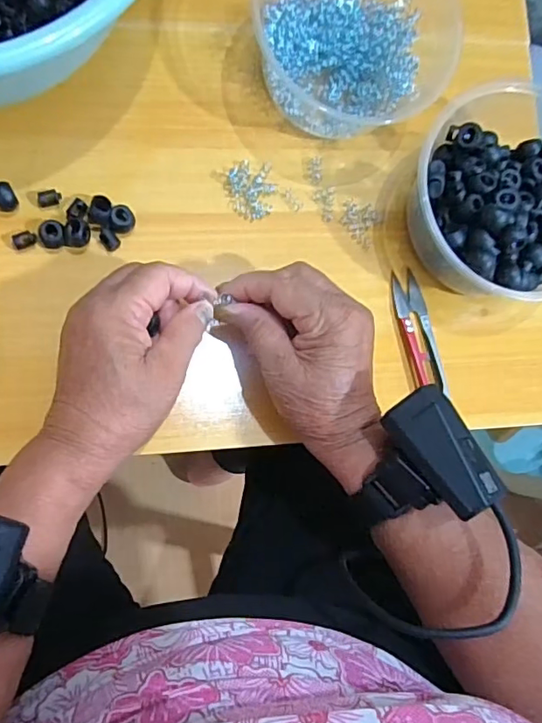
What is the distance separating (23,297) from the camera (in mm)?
340

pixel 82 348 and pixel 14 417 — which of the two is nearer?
pixel 82 348

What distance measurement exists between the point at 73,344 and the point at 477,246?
0.848 ft

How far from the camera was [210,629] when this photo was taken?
0.938 ft

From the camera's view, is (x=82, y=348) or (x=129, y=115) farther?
(x=129, y=115)

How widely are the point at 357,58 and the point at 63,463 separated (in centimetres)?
34.0

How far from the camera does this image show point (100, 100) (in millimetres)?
377

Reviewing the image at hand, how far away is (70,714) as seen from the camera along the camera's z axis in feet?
0.789

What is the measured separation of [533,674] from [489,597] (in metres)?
0.041

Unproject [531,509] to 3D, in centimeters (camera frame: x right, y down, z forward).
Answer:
(47.0, 27.3, 98.5)

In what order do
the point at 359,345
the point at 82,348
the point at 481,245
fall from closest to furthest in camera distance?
the point at 82,348
the point at 359,345
the point at 481,245

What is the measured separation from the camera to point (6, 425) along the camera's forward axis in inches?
12.89

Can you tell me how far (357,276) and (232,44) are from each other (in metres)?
0.188

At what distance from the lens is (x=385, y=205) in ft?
1.362

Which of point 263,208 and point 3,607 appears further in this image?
point 263,208

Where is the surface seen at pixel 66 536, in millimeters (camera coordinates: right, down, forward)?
(-109, 93, 264)

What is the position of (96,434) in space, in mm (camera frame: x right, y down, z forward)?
(-93, 39, 270)

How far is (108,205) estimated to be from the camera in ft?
1.152

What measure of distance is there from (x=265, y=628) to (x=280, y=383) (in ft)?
0.471

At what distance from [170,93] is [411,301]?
0.225 metres

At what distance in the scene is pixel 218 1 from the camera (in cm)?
41.2

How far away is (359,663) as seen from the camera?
0.274 metres

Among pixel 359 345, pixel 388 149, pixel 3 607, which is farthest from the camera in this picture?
pixel 388 149
